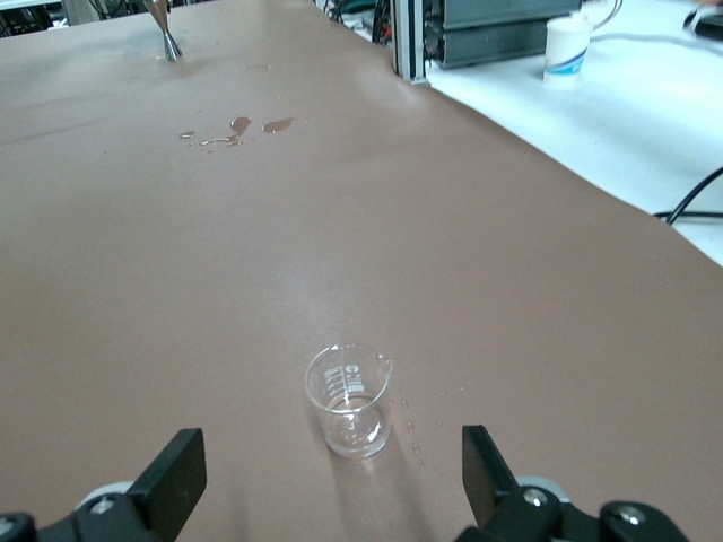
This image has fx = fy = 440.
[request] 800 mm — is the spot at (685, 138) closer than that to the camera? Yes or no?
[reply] yes
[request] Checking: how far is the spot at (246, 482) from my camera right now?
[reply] Roughly 26.1 cm.
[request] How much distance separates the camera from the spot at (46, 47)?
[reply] The depth is 129.5 cm.
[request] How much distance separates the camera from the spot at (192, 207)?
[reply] Close to 51.0 cm.
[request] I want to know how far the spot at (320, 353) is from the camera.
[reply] The camera is 33.0 cm from the spot at (320, 353).
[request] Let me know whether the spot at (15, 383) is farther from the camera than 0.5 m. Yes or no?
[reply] no
